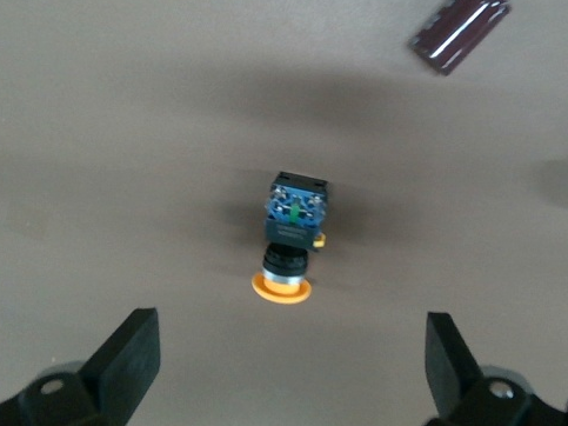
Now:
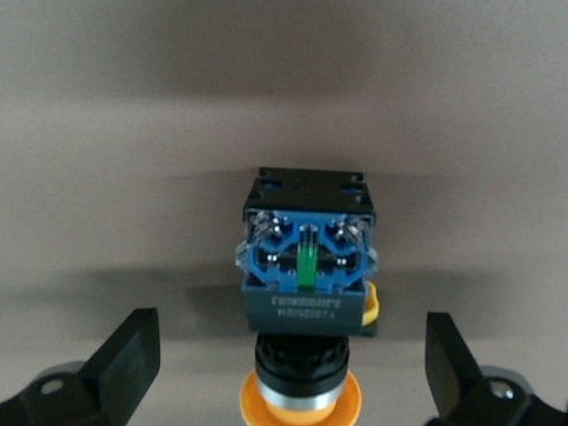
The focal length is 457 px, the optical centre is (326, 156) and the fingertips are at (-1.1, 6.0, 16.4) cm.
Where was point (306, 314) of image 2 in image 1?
[290, 235]
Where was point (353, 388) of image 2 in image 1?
[306, 283]
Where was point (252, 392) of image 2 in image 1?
[259, 277]
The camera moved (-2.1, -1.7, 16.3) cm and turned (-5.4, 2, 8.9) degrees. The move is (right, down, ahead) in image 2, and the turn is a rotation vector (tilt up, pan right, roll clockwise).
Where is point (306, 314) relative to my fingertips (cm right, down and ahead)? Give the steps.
Match in image 1: (290, 235)
Lens distortion: small
With the camera's turn undone = (290, 235) rotated by (5.4, -2, -8.9) degrees = (284, 197)
Shift in y = 197 - 314 = -117 px
Pixels from centre = 197 - 156 = 41 px
Depth = (focal length * move down - pixels from centre * move ahead) / shift = (457 * (-1.7) - 41 * 16.3) / (-117) = (-776.9 - 668.3) / (-117) = -1445.2 / (-117) = 12.4 cm
Right of the camera = (x - centre x) * depth / focal length = (306 - 326) * 12.4 / 457 = -0.5 cm
Down from the camera = (y - centre y) * depth / focal length = (314 - 156) * 12.4 / 457 = 4.3 cm
Offset = (right, down, depth) - fingertips = (-0.5, 4.3, 12.4) - (-1.1, 6.0, 16.4) = (0.6, -1.7, -4.0) cm
Between the fingers? no
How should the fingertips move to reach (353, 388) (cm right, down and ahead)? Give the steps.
Match in image 1: (306, 283)
Lens distortion: small
With the camera's turn undone = (306, 283) rotated by (5.4, -2, -8.9) degrees = (307, 241)
Shift in y = 241 - 388 = -147 px
Pixels from centre = 241 - 156 = 85 px
Depth = (focal length * move down - pixels from centre * move ahead) / shift = (457 * (-1.7) - 85 * 16.3) / (-147) = (-776.9 - 1385.5) / (-147) = -2162.4 / (-147) = 14.7 cm
Right of the camera = (x - centre x) * depth / focal length = (353 - 326) * 14.7 / 457 = 0.9 cm
Down from the camera = (y - centre y) * depth / focal length = (388 - 156) * 14.7 / 457 = 7.5 cm
Offset = (right, down, depth) - fingertips = (0.9, 7.5, 14.7) - (-1.1, 6.0, 16.4) = (2.0, 1.5, -1.7) cm
Between the fingers? maybe
